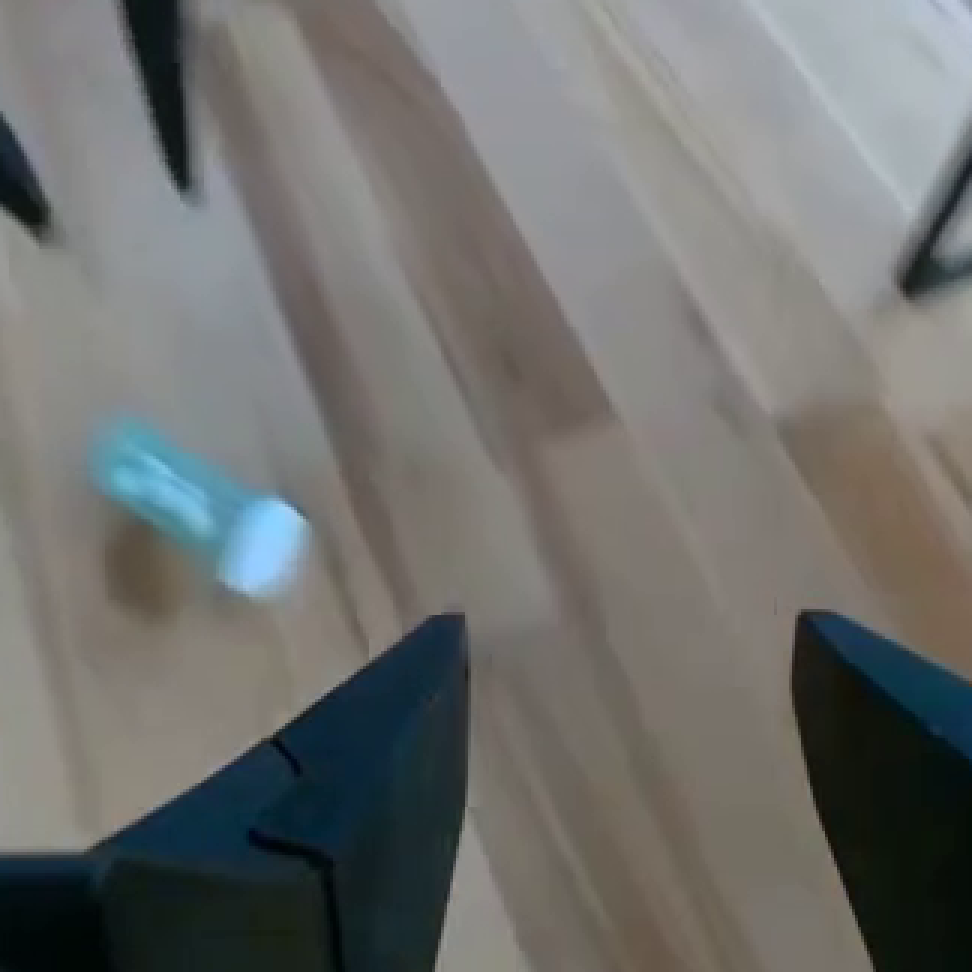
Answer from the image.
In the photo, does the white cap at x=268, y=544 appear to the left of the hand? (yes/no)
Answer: yes
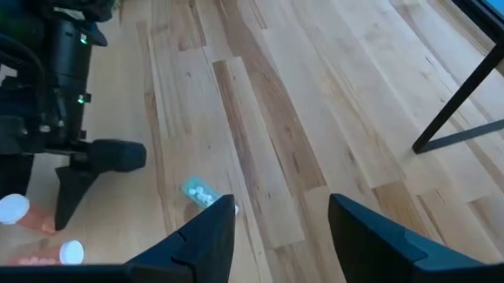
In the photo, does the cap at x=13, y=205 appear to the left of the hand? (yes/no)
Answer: yes
